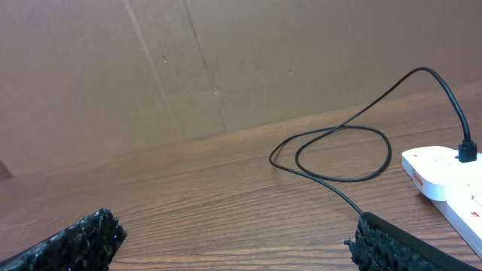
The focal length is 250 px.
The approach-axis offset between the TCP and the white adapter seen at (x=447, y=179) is fourteen centimetres.
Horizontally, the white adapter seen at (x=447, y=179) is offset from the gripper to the right.
